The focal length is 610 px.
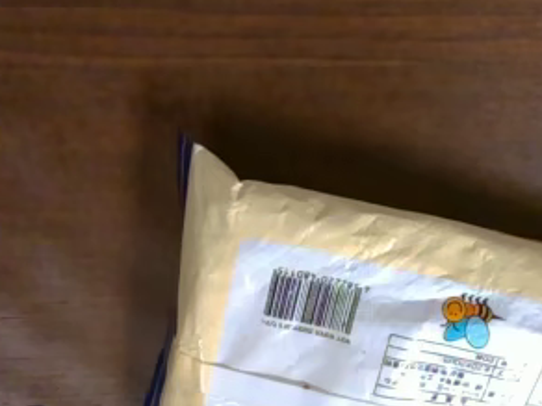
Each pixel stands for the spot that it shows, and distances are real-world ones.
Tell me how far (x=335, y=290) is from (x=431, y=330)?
30 mm

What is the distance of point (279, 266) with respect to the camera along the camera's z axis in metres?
0.165

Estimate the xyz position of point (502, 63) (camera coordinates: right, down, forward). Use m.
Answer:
(0.069, -0.042, 0.174)

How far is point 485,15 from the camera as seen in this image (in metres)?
0.171

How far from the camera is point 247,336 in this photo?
0.172 metres

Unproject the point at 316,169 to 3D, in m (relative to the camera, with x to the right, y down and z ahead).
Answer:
(0.015, -0.010, 0.190)

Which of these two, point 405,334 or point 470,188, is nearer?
point 405,334

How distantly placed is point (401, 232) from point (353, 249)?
1.4cm

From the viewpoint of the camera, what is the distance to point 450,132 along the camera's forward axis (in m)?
0.182

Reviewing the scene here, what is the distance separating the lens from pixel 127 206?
0.200 meters

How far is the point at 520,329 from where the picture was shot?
16.1 cm

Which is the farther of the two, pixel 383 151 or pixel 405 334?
pixel 383 151

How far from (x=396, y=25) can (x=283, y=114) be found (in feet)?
0.140

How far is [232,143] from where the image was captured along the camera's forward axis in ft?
0.625

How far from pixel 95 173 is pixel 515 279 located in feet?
0.430

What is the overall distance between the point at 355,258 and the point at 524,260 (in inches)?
1.87

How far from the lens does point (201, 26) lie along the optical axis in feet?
0.596

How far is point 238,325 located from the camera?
172mm

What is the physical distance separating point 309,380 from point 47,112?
0.369 feet

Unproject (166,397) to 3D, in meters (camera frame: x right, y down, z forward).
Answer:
(-0.030, 0.058, 0.183)
